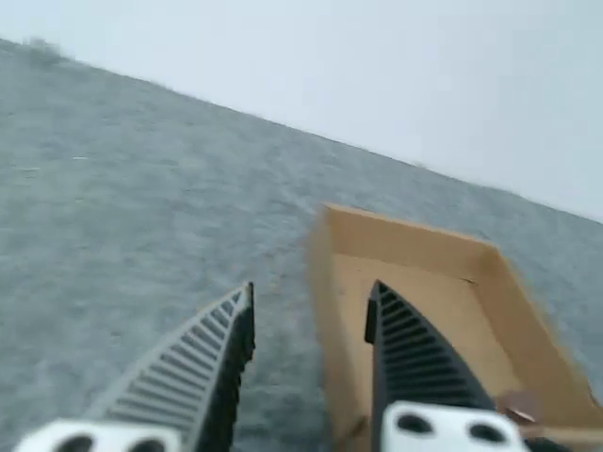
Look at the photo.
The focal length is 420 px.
how about the spot at pixel 228,175, is it farther than 20 cm from the camera
Answer yes or no.

Yes

The spot at pixel 502,163 and the spot at pixel 425,185: which is further from the camera?

spot at pixel 502,163

How far off is the spot at pixel 253,184 from the spot at pixel 453,25? Answer in centimetres. Round it. Digits only.

24

Estimate how far the spot at pixel 425,185 lies from the spot at pixel 76,374 in the physical scene. Answer in centimetres. Round it. Digits only.

35

For the spot at pixel 453,25 and the spot at pixel 253,184, which is farther from the camera?

spot at pixel 453,25

How far is the spot at pixel 322,113 located from the spot at pixel 502,163? Answer in centimetres. Round it. Digits only.

23

